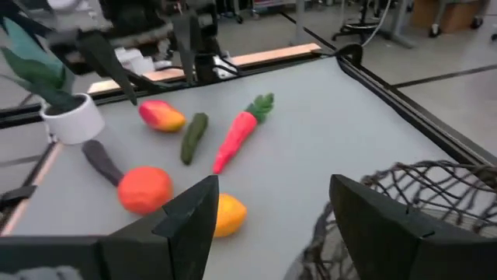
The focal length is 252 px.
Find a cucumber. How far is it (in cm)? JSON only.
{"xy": [193, 135], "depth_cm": 48.0}
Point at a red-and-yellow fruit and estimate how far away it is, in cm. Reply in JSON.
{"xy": [163, 117], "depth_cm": 50.6}
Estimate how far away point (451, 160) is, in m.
0.40
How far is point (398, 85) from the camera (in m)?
2.11
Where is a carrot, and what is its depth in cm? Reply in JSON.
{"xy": [237, 136], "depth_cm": 45.5}
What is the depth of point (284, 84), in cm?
63.3
